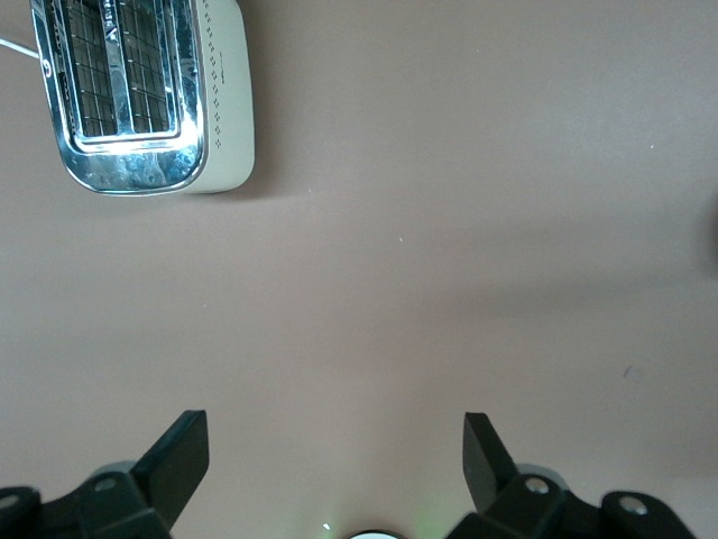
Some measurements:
**What is the depth value of point (432, 473)?
1: 1274 millimetres 2: 4737 millimetres 3: 661 millimetres 4: 2456 millimetres**
3

**Estimate how far from the lens point (684, 122) is.
1: 544 millimetres 2: 376 millimetres 3: 786 millimetres**
1

**At what distance from the camera does point (394, 371) appear?
1: 1276 millimetres 2: 898 millimetres 3: 632 millimetres 4: 444 millimetres**
3

